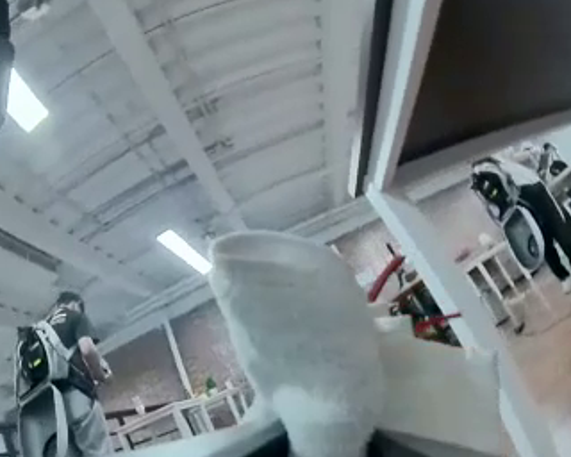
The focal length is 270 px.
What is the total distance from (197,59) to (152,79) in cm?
49.9

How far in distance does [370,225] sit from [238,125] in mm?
2771

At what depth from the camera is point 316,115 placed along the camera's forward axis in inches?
125.03

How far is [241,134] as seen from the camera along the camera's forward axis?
3015 mm

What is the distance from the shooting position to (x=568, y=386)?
44.4 centimetres

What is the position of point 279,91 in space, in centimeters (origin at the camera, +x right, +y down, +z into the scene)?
(-8.9, -141.5, 276.3)

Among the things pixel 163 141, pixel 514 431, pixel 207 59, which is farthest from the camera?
pixel 163 141

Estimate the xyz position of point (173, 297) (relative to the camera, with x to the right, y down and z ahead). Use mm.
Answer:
(-1898, 1093, 4354)

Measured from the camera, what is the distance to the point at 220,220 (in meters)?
4.02

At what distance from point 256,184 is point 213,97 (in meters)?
1.40

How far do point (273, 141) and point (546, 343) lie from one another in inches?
125.55

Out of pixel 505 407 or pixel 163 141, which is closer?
pixel 505 407

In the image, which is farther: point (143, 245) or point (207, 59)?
point (143, 245)

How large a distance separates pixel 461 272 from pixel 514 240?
72.55 inches

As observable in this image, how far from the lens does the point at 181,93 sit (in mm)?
2379

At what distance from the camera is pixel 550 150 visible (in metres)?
2.91

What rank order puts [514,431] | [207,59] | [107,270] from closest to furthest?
[514,431]
[207,59]
[107,270]

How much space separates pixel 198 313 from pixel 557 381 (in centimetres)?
463.6

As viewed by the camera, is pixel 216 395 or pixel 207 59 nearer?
pixel 207 59

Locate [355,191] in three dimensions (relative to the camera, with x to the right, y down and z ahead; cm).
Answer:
(14.9, -8.1, 57.2)

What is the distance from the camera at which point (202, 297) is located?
4463 mm

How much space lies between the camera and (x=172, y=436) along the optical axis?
2808 mm

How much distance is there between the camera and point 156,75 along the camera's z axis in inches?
74.41
